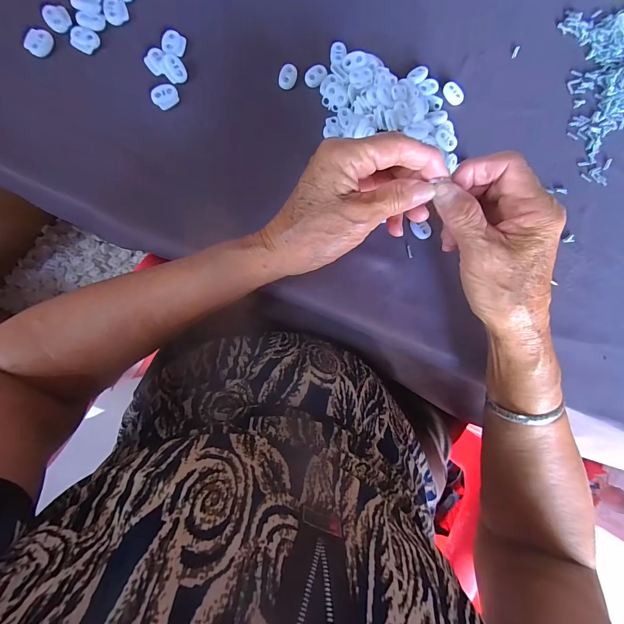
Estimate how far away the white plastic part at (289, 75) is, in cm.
30.5
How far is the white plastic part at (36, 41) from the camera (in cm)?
28.0
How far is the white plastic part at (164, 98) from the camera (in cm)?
29.1
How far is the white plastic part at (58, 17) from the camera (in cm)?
28.0
